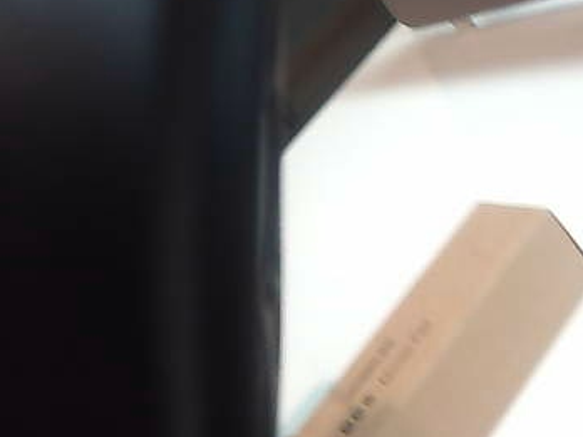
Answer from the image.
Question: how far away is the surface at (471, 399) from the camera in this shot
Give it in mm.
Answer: 460 mm

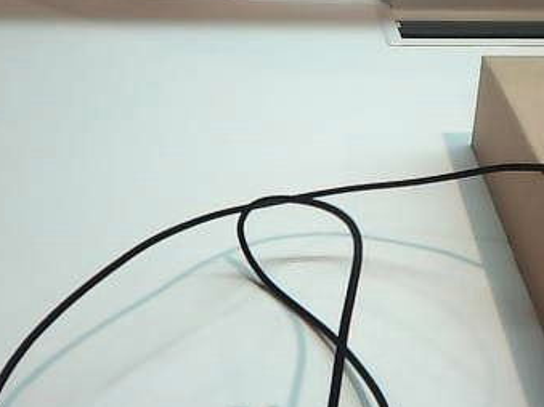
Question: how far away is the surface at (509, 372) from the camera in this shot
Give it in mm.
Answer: 315 mm

